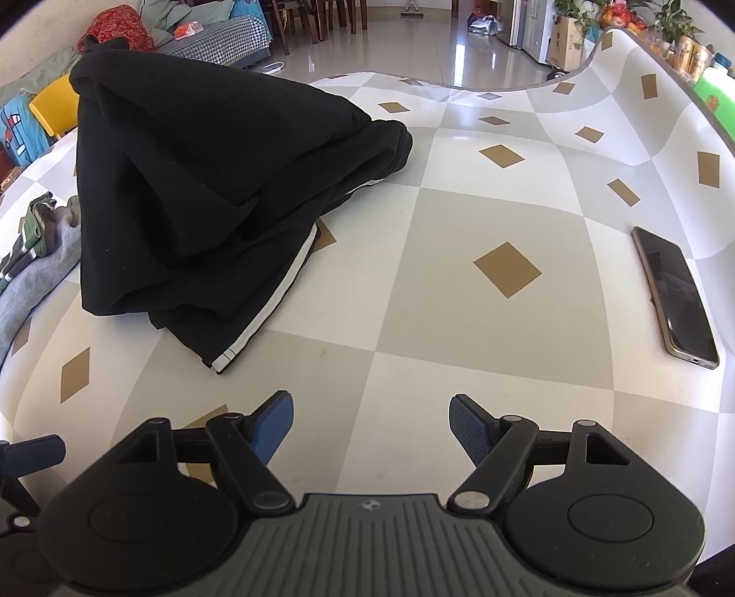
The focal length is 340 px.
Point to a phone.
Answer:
[673,299]

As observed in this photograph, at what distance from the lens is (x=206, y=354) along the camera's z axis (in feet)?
0.737

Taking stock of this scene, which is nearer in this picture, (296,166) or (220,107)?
(220,107)

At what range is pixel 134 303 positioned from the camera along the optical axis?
0.221 meters

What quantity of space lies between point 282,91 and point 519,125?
447 millimetres

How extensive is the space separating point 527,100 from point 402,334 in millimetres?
634

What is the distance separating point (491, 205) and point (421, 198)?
0.228ft

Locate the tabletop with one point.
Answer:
[459, 386]

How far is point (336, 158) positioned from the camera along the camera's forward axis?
260 mm

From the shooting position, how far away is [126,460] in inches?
2.38

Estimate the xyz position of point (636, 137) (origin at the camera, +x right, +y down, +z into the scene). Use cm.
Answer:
(42.5, -28.8, 36.0)

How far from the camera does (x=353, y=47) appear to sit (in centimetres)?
187.2

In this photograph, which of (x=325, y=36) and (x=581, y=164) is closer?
(x=581, y=164)

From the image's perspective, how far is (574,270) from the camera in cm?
25.4

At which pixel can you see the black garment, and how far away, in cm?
(212, 202), 18.3 cm

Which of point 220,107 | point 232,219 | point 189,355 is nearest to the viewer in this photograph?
point 220,107

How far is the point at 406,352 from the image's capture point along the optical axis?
8.93 inches

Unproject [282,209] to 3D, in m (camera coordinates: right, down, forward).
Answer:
(-0.066, -0.083, 0.246)

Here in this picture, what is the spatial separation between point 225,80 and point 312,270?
0.161 meters

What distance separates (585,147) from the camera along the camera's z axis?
41.2 centimetres
